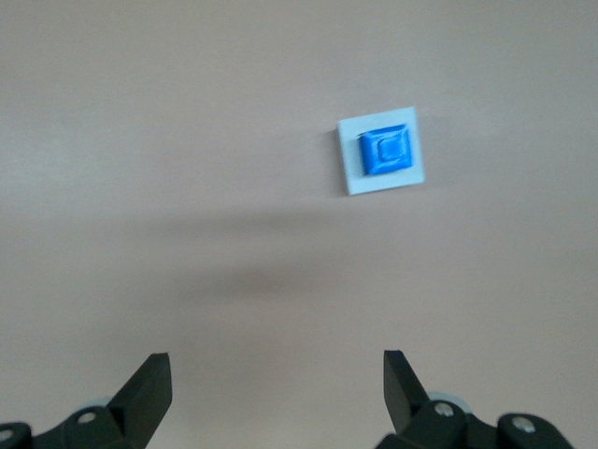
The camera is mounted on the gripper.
Prompt: What's the z-distance of the point at <174, 426> from the camera, in millimetres? Leave out the unit.
Response: 577

Prompt: Distance of the point at <141, 249> from the lens, in millimetres? Leave out the unit.
Response: 542

Prompt: Depth reading at the point at <475, 67>, in millimetres? Leave out the unit.
Response: 482

Prompt: I'm checking: the point at <238, 15> further than 1100 millimeters from the camera? Yes or no?
Response: no

Prompt: Along the viewing direction, how far away is the point at <363, 240>, in millimetres? Leave out the unit.
Response: 521

Prompt: How distant is the point at <475, 67> from the point at <363, 240>, in millimetres? Leave out the unit.
Response: 279

Prompt: How long would a straight line from the point at <141, 249> to the point at <481, 204> be, in millimetres? Leave out the unit.
Response: 501

Prompt: How much distance separates the camera from the point at <481, 204>, in millimetres? Leave out the unit.
Response: 504

